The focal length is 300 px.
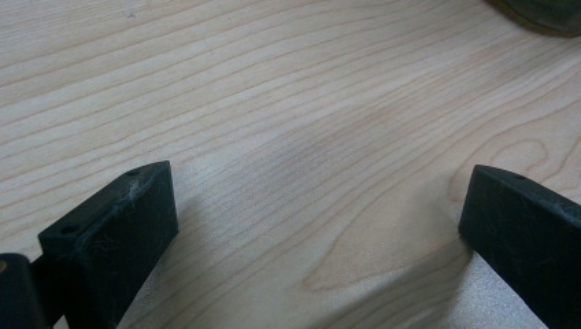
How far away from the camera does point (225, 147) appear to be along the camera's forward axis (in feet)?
0.363

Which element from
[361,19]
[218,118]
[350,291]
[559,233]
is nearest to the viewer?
[559,233]

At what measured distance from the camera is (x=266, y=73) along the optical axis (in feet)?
0.410

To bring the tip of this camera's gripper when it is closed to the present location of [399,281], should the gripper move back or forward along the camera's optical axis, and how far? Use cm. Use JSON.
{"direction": "back", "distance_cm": 2.2}

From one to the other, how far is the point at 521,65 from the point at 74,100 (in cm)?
18.8

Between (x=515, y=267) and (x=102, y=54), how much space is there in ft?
0.544

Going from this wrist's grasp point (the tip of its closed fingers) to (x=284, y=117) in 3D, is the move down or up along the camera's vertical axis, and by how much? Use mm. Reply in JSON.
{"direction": "up", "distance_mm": 26}

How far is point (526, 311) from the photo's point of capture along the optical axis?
87mm

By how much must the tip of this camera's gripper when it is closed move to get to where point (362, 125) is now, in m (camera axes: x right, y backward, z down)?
(0.018, -0.001, -0.023)

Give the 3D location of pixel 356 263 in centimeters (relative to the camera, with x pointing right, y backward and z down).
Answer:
(2.1, -9.3, 3.1)

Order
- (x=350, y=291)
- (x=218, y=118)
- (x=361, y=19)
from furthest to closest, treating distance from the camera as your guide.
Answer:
1. (x=361, y=19)
2. (x=218, y=118)
3. (x=350, y=291)

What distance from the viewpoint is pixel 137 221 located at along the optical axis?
0.068 m

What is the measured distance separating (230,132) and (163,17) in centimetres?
7.3

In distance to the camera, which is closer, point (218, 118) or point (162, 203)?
point (162, 203)

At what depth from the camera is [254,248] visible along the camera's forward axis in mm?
95

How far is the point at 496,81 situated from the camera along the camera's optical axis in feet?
0.406

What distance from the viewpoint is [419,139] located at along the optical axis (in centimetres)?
11.2

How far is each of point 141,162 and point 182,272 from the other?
0.043 meters

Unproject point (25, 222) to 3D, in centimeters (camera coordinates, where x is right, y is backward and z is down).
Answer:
(-8.9, -9.9, 1.9)

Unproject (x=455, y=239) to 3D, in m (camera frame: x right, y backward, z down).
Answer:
(0.054, -0.097, 0.024)

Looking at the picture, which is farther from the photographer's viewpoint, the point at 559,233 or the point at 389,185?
the point at 389,185

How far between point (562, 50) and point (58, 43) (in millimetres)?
224

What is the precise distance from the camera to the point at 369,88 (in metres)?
0.122

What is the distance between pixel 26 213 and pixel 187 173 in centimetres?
5.4

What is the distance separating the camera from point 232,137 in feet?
0.368

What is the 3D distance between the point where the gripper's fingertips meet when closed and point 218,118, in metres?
0.045
